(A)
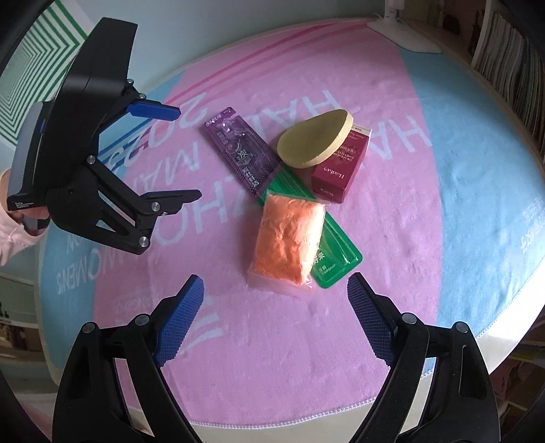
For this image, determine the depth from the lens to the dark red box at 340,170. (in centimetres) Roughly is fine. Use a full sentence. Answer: In this image, the depth of the dark red box at 340,170 is roughly 15 cm.
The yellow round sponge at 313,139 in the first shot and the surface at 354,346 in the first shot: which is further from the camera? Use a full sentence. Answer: Out of the yellow round sponge at 313,139 in the first shot and the surface at 354,346 in the first shot, the one further from the camera is the yellow round sponge at 313,139 in the first shot.
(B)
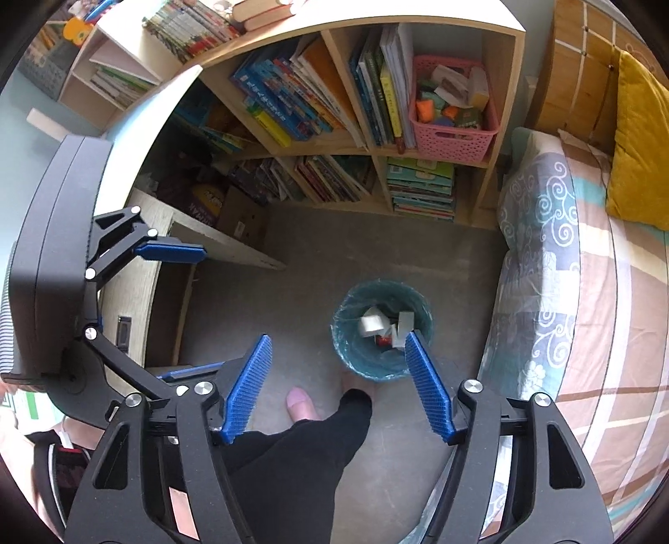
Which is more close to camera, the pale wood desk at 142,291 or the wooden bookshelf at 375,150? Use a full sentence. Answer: When the pale wood desk at 142,291 and the wooden bookshelf at 375,150 are compared by distance to the camera, the closer is the pale wood desk.
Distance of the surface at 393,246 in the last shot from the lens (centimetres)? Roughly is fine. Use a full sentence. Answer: The estimated depth of the surface at 393,246 in the last shot from the camera is 91 cm.
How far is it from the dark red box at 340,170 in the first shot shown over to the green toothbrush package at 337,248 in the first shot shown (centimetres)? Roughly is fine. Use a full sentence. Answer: The real-world distance between the dark red box at 340,170 in the first shot shown and the green toothbrush package at 337,248 in the first shot shown is approximately 6 cm.
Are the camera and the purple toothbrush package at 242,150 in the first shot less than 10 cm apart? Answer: no
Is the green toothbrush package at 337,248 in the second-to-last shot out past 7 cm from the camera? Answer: yes
